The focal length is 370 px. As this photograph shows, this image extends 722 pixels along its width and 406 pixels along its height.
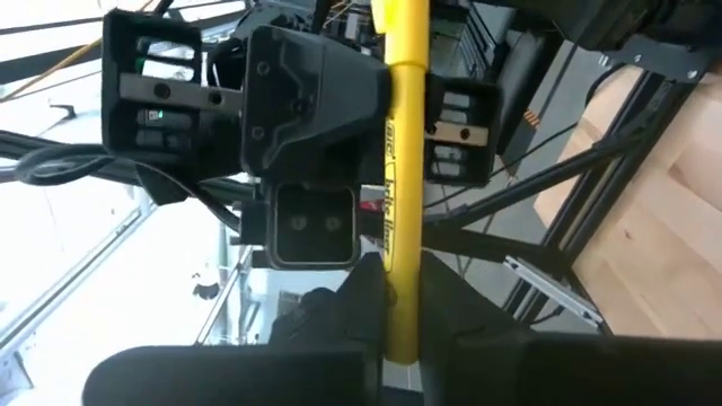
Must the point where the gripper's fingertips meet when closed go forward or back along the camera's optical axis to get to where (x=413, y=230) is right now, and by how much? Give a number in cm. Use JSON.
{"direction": "back", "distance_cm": 1.8}

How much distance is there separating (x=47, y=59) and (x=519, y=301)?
1.653 meters

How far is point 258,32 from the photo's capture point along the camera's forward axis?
13.7cm

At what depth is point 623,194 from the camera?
0.514 m

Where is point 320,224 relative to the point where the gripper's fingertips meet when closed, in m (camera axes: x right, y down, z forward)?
(-0.029, -0.009, 0.076)

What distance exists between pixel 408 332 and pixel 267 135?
94mm

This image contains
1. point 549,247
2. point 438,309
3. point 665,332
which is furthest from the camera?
point 549,247

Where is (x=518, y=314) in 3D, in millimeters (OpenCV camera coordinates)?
(308, 208, 697)

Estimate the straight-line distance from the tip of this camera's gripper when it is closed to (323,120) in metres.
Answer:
0.051

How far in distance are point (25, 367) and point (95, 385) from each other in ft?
10.984

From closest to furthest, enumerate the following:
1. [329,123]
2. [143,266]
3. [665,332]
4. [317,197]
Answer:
[329,123] → [317,197] → [665,332] → [143,266]

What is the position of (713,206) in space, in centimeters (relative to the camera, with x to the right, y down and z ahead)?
(37.9, 0.1, 38.6)

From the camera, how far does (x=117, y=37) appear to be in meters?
0.139

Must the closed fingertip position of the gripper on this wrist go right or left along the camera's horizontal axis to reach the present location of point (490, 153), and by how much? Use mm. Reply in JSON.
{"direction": "right", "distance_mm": 61}

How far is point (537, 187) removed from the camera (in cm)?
53.0

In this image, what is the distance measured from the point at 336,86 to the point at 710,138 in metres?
0.501

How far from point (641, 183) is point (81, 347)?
3646 mm

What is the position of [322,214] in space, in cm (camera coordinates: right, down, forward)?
(-1.8, 0.5, 18.5)

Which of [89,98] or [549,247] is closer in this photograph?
[549,247]

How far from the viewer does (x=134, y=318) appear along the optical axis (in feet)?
11.422

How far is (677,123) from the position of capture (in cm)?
45.1

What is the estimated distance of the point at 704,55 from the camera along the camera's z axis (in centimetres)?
40.8

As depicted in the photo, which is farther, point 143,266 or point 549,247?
point 143,266

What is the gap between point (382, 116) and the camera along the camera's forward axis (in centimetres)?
9.4

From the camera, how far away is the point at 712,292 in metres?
0.369

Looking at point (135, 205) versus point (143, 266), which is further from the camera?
point (143, 266)

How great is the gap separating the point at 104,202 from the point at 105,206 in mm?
40
